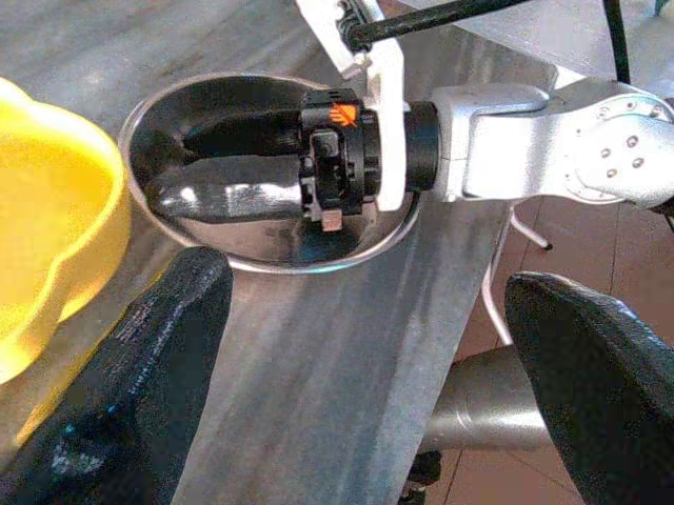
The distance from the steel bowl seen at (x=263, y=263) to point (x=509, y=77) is 34 centimetres.
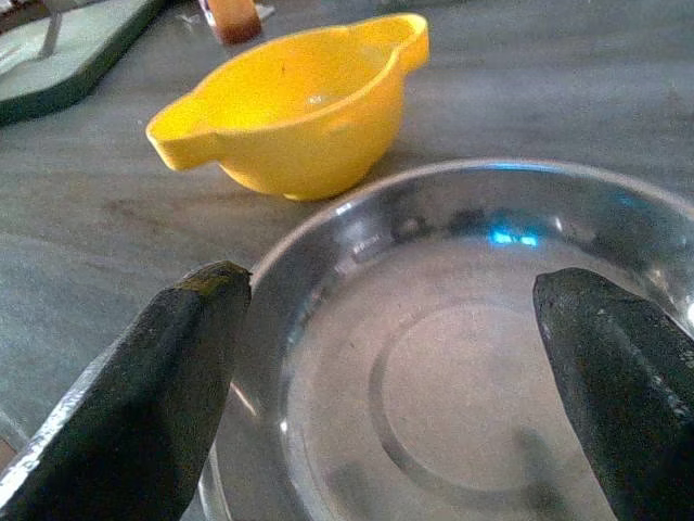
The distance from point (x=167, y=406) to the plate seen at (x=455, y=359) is 10 centimetres.
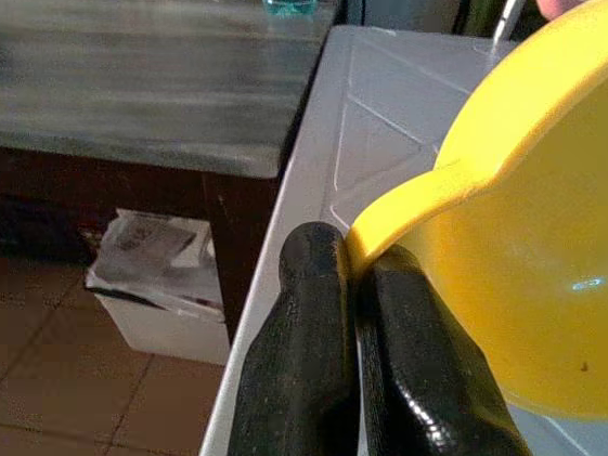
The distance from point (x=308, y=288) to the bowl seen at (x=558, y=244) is 10 centimetres.
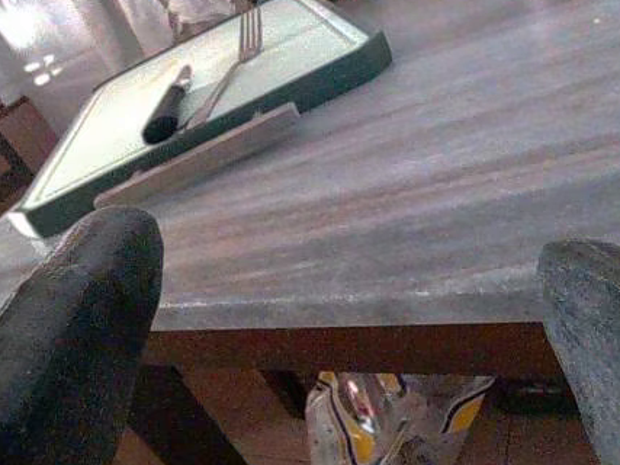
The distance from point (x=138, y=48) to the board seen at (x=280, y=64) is 65 centimetres.
